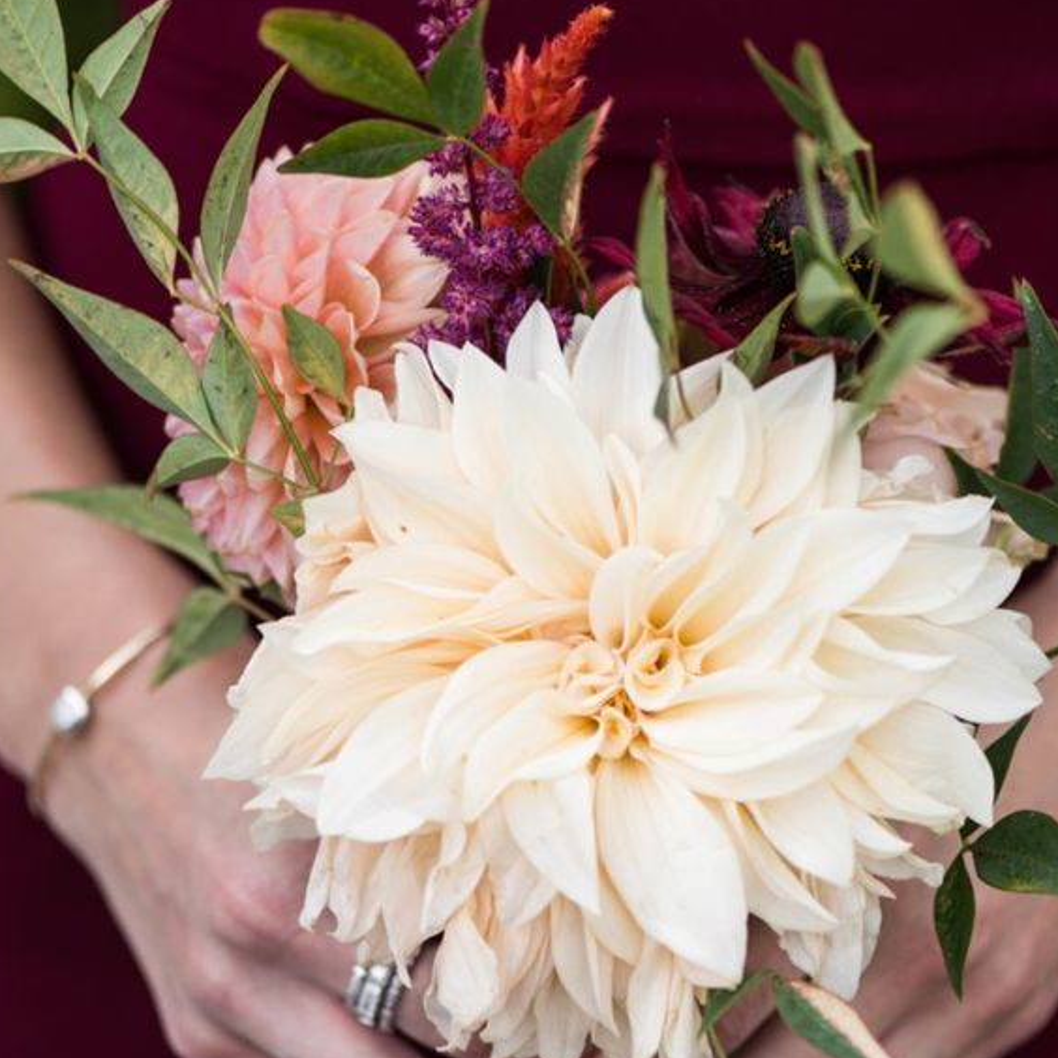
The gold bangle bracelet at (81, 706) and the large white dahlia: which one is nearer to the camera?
In the comparison between the gold bangle bracelet at (81, 706) and the large white dahlia, the closer to the camera is the large white dahlia.
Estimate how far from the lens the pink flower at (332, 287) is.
The distance from the camera to the pink flower at (332, 287) comes out to 21.8 inches.
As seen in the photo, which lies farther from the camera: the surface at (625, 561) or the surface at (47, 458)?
Of the two, the surface at (625, 561) and the surface at (47, 458), the farther is the surface at (47, 458).
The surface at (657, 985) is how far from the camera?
The picture puts the surface at (657, 985) at a depth of 20.3 inches.
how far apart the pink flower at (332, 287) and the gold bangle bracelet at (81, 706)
Between the pink flower at (332, 287) and the gold bangle bracelet at (81, 706), the distance is 8.2 inches.
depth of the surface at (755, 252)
The distance from the camera to the surface at (755, 252) is 21.5 inches.
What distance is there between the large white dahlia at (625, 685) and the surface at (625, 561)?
The direct distance between the large white dahlia at (625, 685) and the surface at (625, 561) works out to 0.9 inches.
